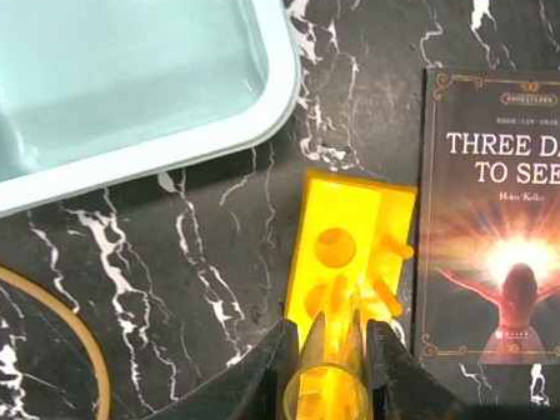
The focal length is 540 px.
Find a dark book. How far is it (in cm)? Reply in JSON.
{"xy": [528, 131], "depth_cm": 37.4}
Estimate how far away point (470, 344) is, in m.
0.400
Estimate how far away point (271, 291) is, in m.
0.388
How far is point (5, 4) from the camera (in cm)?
33.3
